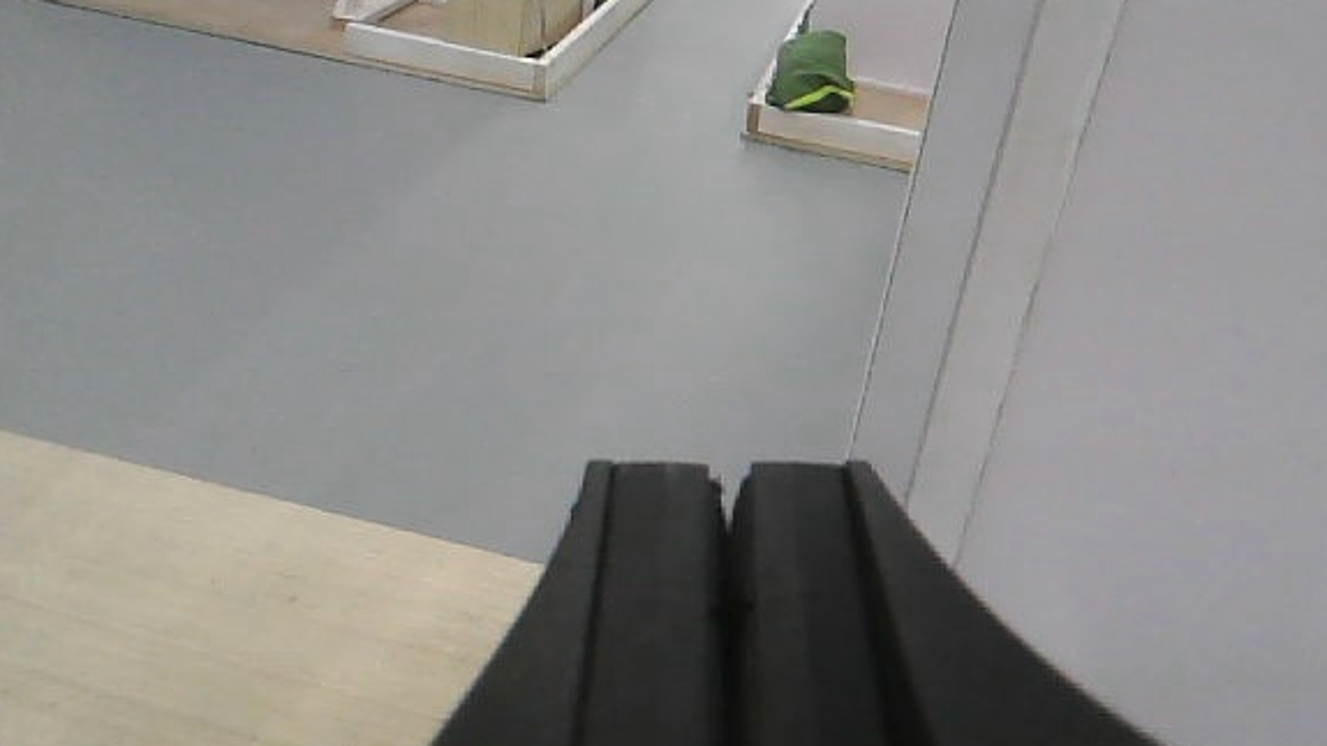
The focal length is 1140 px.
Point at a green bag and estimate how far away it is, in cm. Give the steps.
Position in the image: (812, 81)
Endpoints: (775, 71), (847, 71)
Apparent size = 847 − 775 = 72 px
Real size ≈ 18.7 cm
Depth = focal length × real size / apparent size = 1140 × 18.7 / 72 = 296.1 cm
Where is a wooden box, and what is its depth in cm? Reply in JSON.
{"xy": [493, 12], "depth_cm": 290.9}
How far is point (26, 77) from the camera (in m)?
2.64
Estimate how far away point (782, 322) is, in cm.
207.6
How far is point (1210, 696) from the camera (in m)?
0.58
